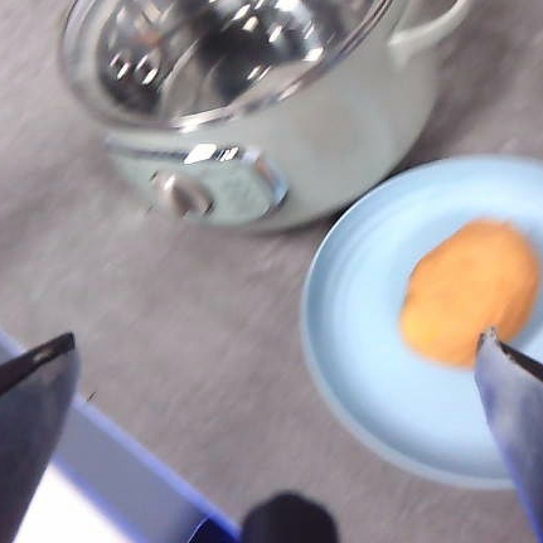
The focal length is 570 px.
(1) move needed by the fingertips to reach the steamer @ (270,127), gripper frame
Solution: 5 millimeters to the left / 16 millimeters up / 201 millimeters forward
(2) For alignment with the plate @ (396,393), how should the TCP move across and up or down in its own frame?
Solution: 69 millimeters to the right / 132 millimeters down
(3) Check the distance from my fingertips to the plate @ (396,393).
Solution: 219 millimeters
